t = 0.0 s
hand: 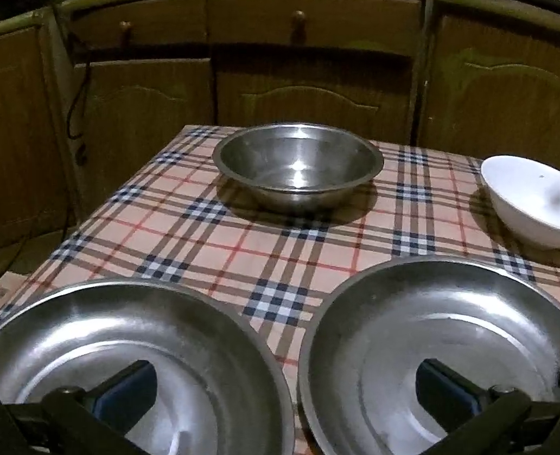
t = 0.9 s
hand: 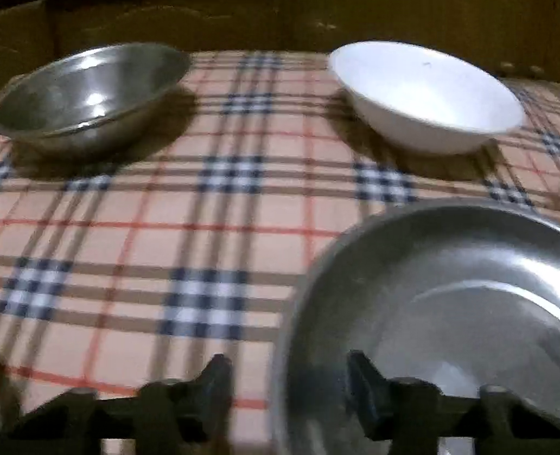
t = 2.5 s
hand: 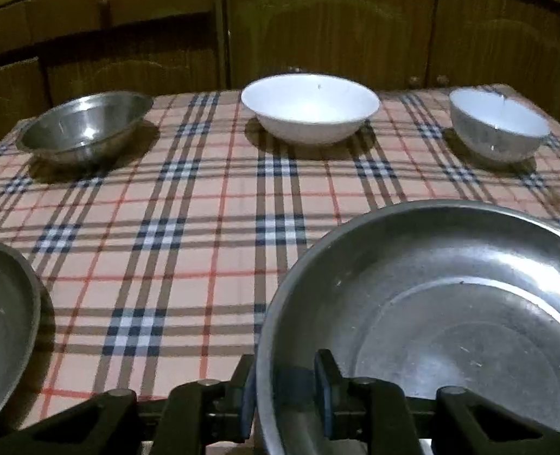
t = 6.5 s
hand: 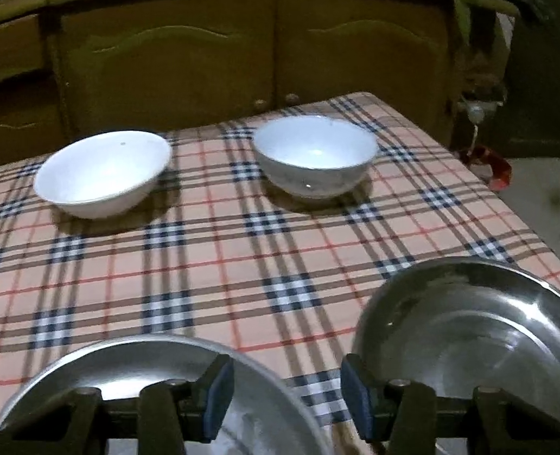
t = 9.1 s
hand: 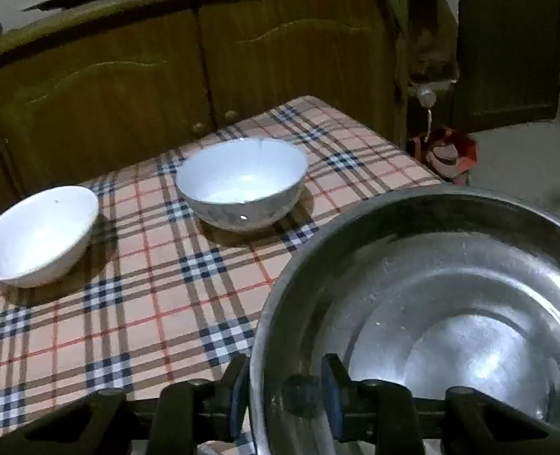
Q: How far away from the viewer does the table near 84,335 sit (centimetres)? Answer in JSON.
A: {"result_cm": 31.3}
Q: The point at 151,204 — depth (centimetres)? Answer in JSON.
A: {"result_cm": 46.0}
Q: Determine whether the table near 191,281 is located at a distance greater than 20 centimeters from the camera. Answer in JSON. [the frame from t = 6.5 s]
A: {"result": true}
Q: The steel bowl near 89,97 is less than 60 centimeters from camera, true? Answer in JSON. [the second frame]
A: {"result": true}
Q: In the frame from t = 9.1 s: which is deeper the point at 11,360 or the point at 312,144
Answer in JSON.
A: {"result": "point at 312,144"}
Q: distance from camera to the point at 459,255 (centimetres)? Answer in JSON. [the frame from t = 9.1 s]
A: {"result_cm": 20.6}
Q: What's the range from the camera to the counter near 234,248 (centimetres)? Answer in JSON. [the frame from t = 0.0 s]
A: {"result_cm": 35.0}
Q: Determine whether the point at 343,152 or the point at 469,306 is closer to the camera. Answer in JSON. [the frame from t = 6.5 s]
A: {"result": "point at 469,306"}
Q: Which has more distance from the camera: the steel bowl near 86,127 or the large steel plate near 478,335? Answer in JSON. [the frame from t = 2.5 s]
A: {"result": "steel bowl"}
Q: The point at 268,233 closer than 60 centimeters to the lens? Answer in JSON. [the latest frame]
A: {"result": true}
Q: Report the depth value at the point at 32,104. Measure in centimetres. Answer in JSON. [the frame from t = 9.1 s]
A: {"result_cm": 56.6}
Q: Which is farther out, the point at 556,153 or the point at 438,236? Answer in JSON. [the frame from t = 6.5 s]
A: {"result": "point at 556,153"}
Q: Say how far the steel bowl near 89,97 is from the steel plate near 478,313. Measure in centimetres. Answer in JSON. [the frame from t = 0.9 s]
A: {"result_cm": 34.0}
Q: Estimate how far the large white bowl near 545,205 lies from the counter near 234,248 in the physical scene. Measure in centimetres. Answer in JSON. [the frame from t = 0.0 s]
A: {"result_cm": 35.1}
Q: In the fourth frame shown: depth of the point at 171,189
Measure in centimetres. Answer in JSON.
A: {"result_cm": 44.9}
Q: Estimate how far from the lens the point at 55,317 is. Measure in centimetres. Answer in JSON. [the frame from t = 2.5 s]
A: {"result_cm": 25.8}
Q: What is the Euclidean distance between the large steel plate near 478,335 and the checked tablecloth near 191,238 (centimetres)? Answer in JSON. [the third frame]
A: {"result_cm": 22.7}
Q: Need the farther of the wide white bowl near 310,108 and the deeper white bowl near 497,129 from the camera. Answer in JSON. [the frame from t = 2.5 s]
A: {"result": "wide white bowl"}
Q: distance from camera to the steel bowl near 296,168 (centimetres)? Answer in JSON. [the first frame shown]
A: {"result_cm": 45.0}
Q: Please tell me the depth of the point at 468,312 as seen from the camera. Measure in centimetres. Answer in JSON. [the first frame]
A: {"result_cm": 28.1}
